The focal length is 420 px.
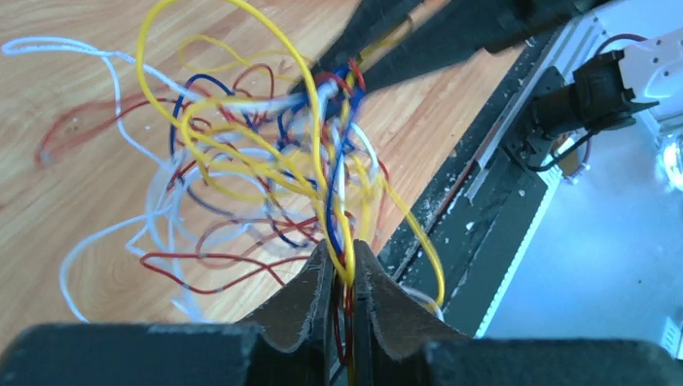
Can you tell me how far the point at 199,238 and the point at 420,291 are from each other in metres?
0.238

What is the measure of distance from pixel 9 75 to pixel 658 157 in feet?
3.158

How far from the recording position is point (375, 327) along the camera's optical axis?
7.6cm

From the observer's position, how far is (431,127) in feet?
1.675

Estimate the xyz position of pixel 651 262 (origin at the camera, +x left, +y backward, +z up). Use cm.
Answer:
(-52.7, -70.1, -11.8)

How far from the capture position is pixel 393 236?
0.457 metres

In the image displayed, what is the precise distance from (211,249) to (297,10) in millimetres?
263

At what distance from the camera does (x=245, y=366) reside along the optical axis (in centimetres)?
3.3

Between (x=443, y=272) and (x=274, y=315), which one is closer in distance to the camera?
(x=274, y=315)

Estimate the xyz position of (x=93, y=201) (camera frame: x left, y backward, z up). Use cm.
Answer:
(18.9, -32.0, -0.7)

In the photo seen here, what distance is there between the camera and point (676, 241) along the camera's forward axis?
0.758 meters

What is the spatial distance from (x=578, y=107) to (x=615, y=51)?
7.9 cm

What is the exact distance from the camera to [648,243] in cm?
70.7

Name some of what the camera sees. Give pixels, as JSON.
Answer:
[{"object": "cables", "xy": [248, 157]}]

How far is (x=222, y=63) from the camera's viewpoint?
39.2 centimetres

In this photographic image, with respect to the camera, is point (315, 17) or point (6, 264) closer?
point (6, 264)

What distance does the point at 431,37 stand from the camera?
129mm
